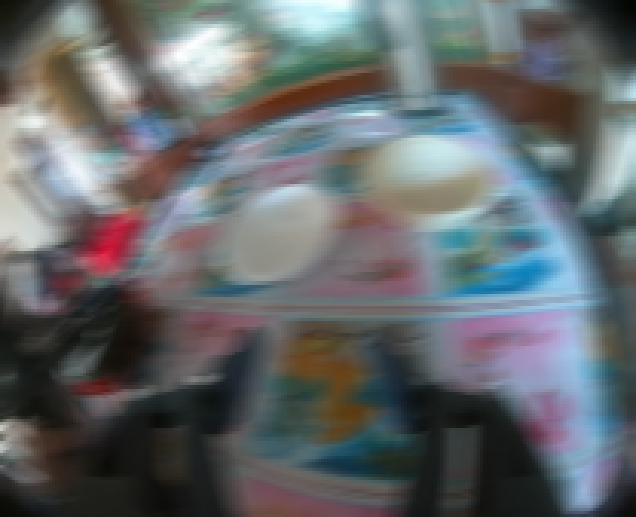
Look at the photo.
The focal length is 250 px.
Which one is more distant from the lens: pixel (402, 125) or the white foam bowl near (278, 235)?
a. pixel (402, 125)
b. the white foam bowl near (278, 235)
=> a
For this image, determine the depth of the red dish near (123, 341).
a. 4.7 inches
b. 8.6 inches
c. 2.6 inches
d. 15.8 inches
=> b
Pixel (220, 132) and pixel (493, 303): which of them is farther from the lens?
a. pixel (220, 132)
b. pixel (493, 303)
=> a
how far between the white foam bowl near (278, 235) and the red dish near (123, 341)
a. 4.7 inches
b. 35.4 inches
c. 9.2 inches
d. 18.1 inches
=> c
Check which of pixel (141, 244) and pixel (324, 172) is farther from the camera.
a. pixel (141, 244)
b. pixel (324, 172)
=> a
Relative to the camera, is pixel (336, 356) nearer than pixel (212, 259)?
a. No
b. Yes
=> b
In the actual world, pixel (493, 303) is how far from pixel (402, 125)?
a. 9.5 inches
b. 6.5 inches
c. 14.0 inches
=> c
